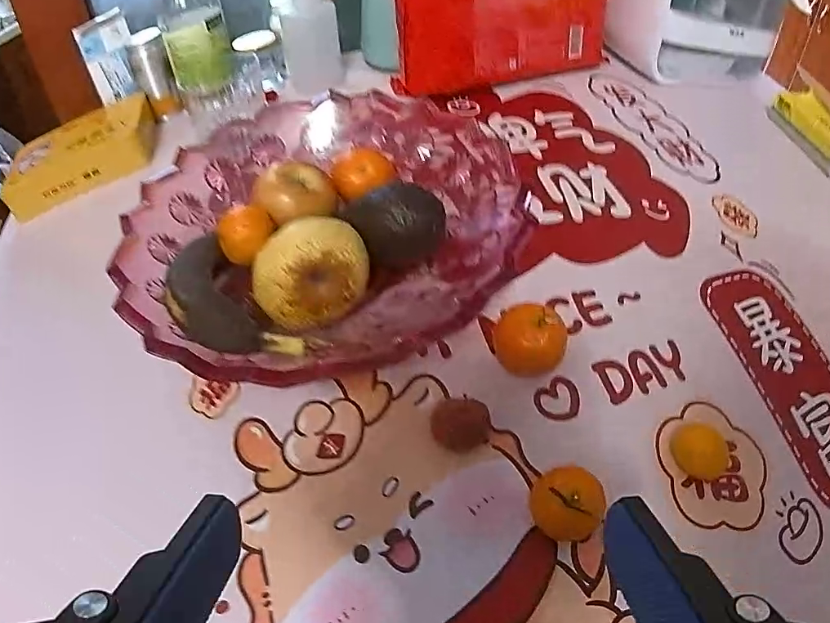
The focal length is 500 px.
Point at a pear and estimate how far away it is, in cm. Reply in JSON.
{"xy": [312, 271], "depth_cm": 27.7}
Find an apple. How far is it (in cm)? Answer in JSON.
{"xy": [289, 190], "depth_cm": 31.9}
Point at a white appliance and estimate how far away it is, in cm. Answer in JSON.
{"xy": [684, 17], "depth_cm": 42.7}
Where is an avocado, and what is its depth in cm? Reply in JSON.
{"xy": [399, 220], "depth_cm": 30.6}
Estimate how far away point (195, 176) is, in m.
0.346
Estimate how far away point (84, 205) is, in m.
0.422
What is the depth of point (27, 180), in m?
0.391
